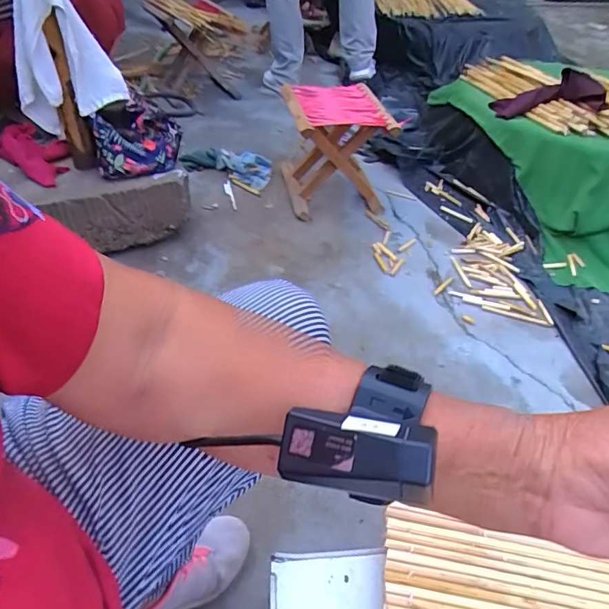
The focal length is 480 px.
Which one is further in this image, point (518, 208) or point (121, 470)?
point (518, 208)

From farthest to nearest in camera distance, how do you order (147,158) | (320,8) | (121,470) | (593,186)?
(320,8) → (593,186) → (147,158) → (121,470)

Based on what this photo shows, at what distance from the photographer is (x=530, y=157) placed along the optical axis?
1210mm

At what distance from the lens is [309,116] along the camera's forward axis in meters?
1.159

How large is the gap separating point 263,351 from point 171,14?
1.735 metres

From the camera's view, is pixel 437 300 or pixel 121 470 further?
pixel 437 300

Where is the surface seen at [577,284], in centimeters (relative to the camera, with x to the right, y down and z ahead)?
(64.3, -4.7, 111.9)

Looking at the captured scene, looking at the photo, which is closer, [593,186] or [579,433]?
[579,433]

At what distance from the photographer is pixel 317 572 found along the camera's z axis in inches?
17.34

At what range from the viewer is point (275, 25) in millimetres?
1709

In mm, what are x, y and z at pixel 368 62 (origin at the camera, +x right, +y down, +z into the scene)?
(237, -895, 1748)

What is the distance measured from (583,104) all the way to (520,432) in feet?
4.184

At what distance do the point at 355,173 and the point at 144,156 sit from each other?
56.2 centimetres

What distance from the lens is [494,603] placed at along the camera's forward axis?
0.394 m

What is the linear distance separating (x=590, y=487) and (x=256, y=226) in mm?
1098

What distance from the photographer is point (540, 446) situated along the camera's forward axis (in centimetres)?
23.1

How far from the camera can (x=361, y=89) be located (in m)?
1.226

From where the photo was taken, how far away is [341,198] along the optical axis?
4.386ft

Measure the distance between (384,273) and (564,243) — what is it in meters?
0.480

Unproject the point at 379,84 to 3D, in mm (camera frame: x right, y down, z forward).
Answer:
(313, -915, 1972)

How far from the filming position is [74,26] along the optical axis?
878 millimetres

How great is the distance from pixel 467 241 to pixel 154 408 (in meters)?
1.099

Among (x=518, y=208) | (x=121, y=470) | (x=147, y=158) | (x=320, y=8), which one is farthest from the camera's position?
(x=320, y=8)
